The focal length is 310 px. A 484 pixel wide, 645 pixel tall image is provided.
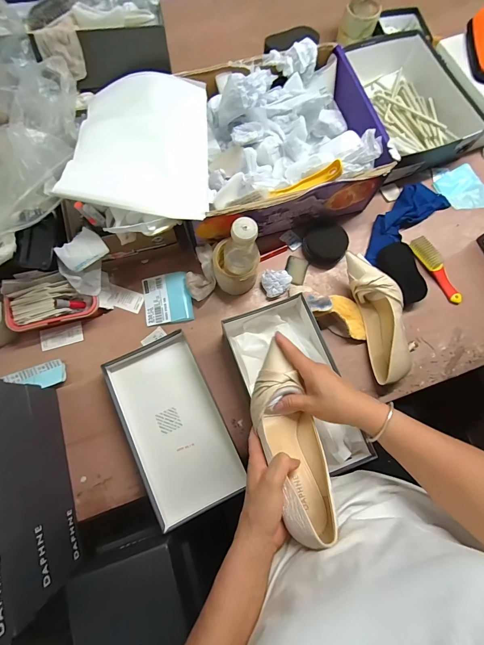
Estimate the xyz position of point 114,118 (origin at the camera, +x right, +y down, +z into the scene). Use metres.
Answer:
(-0.242, -0.387, 0.596)

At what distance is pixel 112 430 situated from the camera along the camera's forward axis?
0.577m

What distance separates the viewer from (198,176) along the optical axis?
54.1 centimetres

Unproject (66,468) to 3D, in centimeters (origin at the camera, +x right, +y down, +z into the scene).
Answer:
(-31.2, 25.8, 55.7)

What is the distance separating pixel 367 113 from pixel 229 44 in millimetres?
521

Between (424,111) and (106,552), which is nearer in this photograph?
(106,552)

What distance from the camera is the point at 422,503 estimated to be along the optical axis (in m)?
0.397

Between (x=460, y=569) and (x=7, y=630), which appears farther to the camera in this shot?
(x=7, y=630)

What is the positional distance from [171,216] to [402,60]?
753 mm

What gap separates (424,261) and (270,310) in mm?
355

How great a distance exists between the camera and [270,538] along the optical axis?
13.43 inches

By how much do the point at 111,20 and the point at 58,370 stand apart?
25.30 inches

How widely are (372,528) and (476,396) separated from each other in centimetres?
99.8

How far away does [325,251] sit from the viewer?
64.8 centimetres

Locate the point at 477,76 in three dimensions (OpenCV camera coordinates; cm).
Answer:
(49.5, -51.7, 66.0)

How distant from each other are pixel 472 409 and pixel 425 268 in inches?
27.78

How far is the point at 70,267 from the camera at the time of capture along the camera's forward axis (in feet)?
1.822

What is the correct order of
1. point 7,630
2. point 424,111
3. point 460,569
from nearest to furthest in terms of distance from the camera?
point 460,569, point 7,630, point 424,111

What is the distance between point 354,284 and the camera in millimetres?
609

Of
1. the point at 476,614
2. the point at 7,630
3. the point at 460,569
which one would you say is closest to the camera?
the point at 476,614

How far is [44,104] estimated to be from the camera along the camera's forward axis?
0.545 m

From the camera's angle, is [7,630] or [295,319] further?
[295,319]

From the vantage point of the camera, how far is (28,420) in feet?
1.592
